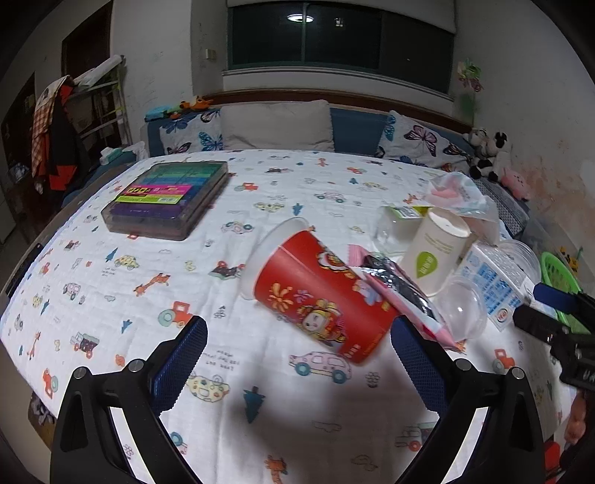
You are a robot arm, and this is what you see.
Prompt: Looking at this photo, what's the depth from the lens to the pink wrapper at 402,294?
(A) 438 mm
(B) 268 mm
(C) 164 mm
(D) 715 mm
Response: (C)

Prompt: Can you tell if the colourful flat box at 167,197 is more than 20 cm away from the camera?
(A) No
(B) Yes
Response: (B)

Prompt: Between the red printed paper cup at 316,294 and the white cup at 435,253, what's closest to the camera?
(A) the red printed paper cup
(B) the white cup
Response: (A)

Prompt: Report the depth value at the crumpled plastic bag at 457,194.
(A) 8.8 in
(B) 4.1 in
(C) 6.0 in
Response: (A)

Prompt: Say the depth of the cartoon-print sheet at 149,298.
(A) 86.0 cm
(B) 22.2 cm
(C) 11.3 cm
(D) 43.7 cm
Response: (B)

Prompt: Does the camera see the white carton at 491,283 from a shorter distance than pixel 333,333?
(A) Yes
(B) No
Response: (B)

